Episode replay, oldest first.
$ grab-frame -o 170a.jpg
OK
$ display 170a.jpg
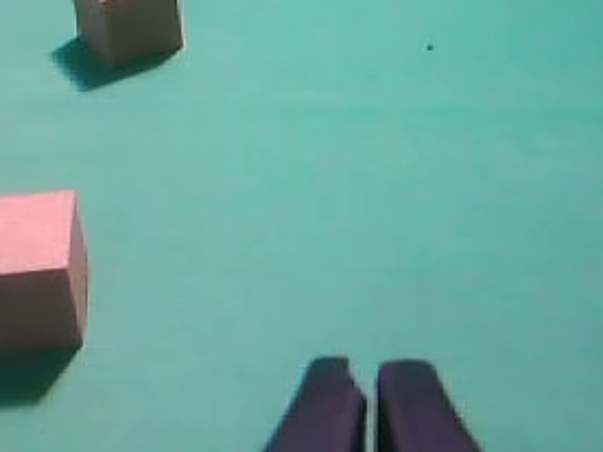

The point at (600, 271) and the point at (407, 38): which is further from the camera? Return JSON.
{"result": "point at (407, 38)"}

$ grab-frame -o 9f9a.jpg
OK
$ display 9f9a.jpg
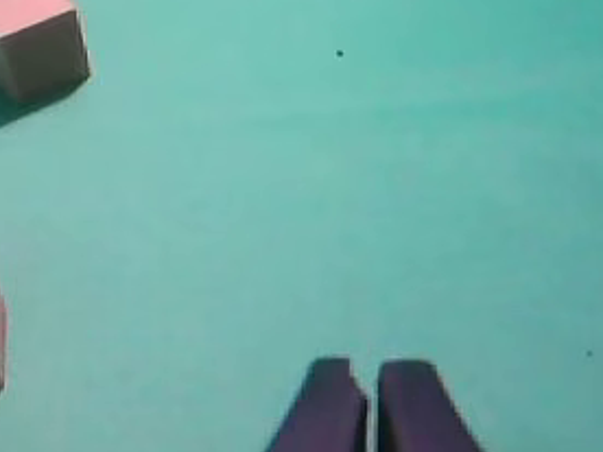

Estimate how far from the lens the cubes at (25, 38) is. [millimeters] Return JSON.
{"result_mm": 382}

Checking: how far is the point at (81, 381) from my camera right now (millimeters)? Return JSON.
{"result_mm": 300}

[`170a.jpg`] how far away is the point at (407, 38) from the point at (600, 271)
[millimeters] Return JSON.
{"result_mm": 136}

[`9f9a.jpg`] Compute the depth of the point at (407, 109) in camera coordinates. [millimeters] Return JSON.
{"result_mm": 375}

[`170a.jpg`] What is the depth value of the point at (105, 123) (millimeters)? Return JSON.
{"result_mm": 375}

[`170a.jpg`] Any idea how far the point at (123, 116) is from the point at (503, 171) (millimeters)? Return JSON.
{"result_mm": 133}

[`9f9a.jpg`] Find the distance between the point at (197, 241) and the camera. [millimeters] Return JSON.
{"result_mm": 336}

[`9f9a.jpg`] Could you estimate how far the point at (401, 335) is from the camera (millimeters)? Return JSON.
{"result_mm": 300}

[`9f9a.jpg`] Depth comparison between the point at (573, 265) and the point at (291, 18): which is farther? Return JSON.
{"result": "point at (291, 18)"}

